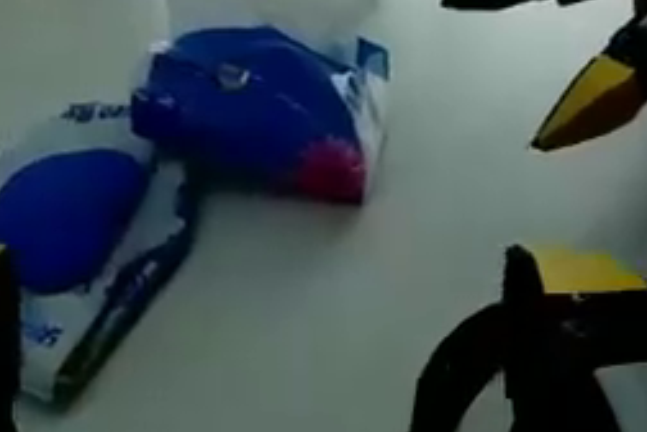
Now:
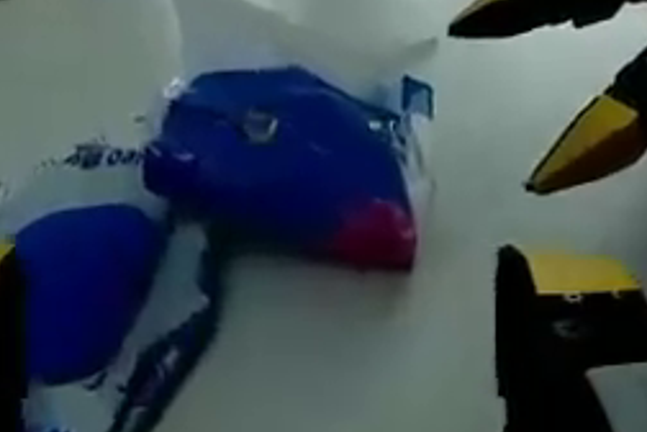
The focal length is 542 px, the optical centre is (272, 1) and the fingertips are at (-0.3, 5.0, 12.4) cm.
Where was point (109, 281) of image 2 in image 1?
[96, 211]
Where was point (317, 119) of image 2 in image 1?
[282, 70]
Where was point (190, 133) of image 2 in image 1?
[173, 81]
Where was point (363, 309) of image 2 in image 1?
[322, 233]
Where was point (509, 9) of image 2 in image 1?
out of view
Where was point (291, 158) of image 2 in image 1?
[259, 104]
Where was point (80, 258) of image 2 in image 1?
[71, 194]
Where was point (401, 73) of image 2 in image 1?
[356, 32]
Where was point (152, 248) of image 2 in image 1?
[137, 185]
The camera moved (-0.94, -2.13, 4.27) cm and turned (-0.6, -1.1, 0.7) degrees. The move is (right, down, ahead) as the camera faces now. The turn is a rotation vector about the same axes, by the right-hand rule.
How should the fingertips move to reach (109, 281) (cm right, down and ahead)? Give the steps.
Match in image 1: (96, 211)
Lens distortion: too large to triangulate
Depth: about 21.2 cm
Right of the camera: about -7.3 cm
Down from the camera: about 12.6 cm
Offset = (right, down, depth) - fingertips = (-7.3, 12.6, 21.2) - (-0.3, 5.0, 12.4) = (-7.0, 7.6, 8.8) cm
Would the fingertips close on that exact spot? no
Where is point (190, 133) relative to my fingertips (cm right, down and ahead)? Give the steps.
Match in image 1: (173, 81)
Lens distortion: small
Corrected for the turn = (173, 81) rotated by (0.6, 1.1, -0.7) degrees = (185, 76)
Shift in y = 76 - 133 = -57 px
Pixels from centre = 76 - 1 = 75 px
Depth = (focal length * move down - pixels from centre * move ahead) / shift = (542 * (-2.13) - 75 * 4.27) / (-57) = (-1154.46 - 320.25) / (-57) = -1474.71 / (-57) = 25.9 cm
Right of the camera: about -4.0 cm
Down from the camera: about 6.5 cm
Offset = (right, down, depth) - fingertips = (-4.0, 6.5, 25.9) - (-0.3, 5.0, 12.4) = (-3.7, 1.5, 13.5) cm
Would the fingertips close on that exact spot? no
